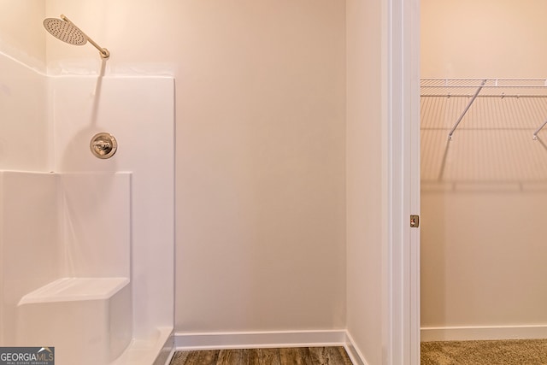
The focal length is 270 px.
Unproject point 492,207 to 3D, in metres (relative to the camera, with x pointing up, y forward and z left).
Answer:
(-0.16, 1.75, -1.42)

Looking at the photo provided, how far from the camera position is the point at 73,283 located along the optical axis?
1556 mm

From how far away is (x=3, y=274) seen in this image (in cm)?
127

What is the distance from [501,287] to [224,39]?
2.38 m

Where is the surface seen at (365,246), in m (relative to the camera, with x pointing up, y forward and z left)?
(-0.33, 1.40, -0.48)

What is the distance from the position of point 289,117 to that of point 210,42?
2.24ft

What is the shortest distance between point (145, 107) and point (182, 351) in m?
1.51

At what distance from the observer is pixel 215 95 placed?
5.60 feet

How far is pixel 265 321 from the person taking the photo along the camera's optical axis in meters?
1.71

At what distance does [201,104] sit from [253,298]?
1.26 m

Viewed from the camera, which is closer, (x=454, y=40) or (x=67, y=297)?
(x=67, y=297)

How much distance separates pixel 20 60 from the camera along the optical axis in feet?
4.76

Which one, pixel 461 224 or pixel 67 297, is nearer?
pixel 67 297

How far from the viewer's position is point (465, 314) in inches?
68.6

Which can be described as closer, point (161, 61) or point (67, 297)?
point (67, 297)

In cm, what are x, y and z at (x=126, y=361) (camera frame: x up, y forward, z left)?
(-94, 143, 77)

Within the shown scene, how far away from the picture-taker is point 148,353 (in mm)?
1427

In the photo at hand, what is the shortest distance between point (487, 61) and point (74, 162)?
2.67m

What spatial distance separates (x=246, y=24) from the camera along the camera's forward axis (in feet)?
5.63

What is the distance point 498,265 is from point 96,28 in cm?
295

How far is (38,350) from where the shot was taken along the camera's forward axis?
133 cm
